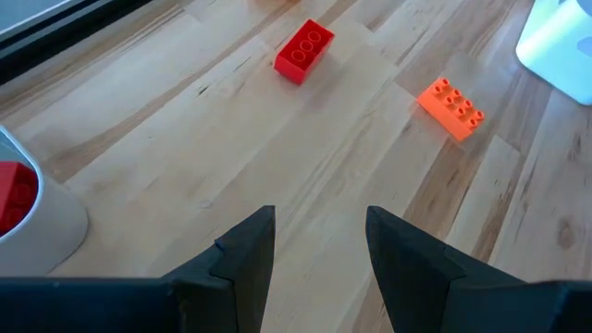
How far across, left or right, is the small orange rectangular plastic brick from the jaws? 5.9 inches right.
Could you work out how far sideways the hand needs to shift to line up with the red block @ x=301, y=55? 0.3 inches left.
How much more forward travel do the fingers need to be level with the red block @ x=301, y=55? 8.2 inches.
Is the small orange rectangular plastic brick still farther away than 20 inches along the line the tool tip is pointing? Nope.
I'd like to know the vertical offset, gripper frame, from my fingers' line to the red block @ x=301, y=55. 2.4 inches up.
